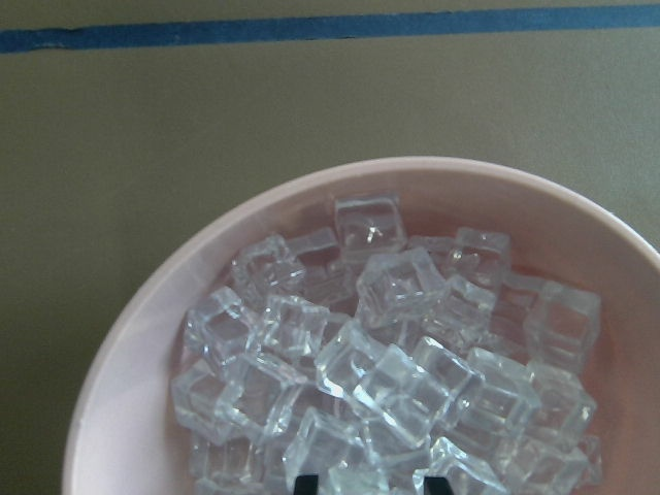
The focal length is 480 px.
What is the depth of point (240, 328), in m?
0.174
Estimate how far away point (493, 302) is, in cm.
17.2
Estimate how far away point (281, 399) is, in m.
0.176
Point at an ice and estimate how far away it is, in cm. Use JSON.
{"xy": [562, 324], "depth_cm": 17.6}
